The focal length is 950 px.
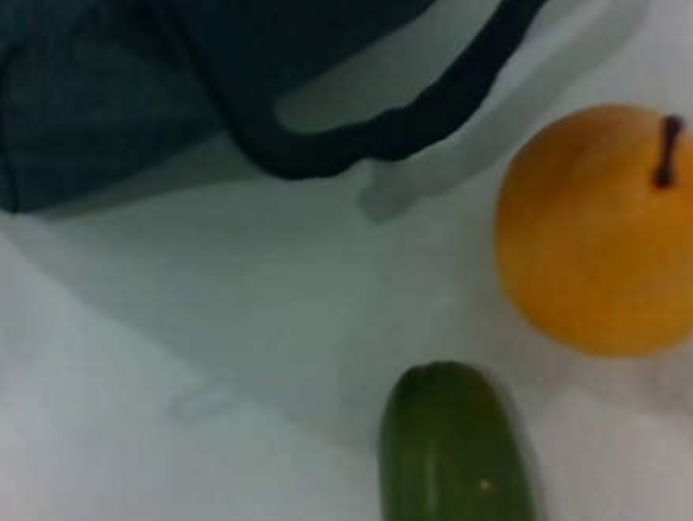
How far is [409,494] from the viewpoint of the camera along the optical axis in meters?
0.281

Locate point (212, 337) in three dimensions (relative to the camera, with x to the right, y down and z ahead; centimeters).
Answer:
(-4.7, 2.7, 33.2)

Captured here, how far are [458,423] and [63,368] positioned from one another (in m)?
0.141

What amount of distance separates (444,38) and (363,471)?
16.0cm

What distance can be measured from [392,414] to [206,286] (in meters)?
0.085

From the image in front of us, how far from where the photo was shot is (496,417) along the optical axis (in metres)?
0.292

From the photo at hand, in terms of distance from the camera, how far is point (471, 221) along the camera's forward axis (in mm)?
340

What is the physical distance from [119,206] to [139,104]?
0.274 feet

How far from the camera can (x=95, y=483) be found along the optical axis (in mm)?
320

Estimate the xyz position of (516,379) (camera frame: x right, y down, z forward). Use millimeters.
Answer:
(57, 40, 322)

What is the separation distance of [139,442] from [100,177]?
0.299 feet

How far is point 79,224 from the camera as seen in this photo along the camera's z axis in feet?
1.137

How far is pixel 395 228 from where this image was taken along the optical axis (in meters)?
0.340

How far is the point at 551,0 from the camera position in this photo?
361 millimetres

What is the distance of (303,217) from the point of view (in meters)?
0.344

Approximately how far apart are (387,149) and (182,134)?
2.76 inches

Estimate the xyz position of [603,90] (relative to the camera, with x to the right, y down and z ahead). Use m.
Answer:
(0.092, -0.061, 0.348)

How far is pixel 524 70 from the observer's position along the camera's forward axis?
353 millimetres
